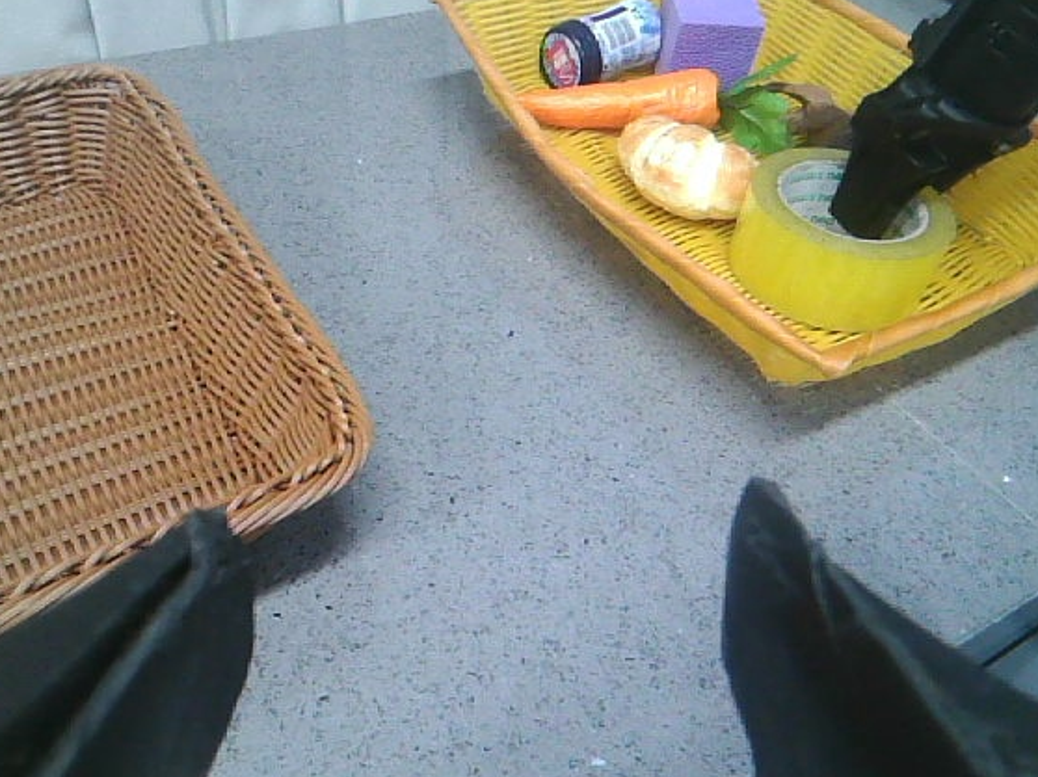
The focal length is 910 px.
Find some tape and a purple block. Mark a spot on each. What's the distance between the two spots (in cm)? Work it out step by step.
Tape: pixel (830, 279), depth ≈ 47.2 cm
Purple block: pixel (715, 25), depth ≈ 62.1 cm
Offset across the image ≈ 19.0 cm
Depth offset = 62.1 − 47.2 = 14.9 cm
Distance = √(offset across the image² + depth offset²) = √(19.0² + 14.9²) = 24.1 cm
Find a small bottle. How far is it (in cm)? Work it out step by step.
Position in the image: (586, 49)
Edges: (542, 66), (659, 23)
Apparent size = √((659 − 542)² + (66 − 23)²) = 125 px
Actual size ≈ 8.8 cm
Depth = focal length × actual size / apparent size = 910 × 8.8 / 125 = 64.1 cm
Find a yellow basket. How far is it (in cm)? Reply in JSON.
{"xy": [1033, 207], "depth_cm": 55.6}
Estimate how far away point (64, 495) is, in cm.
37.5
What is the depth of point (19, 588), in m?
0.288
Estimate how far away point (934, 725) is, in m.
0.072
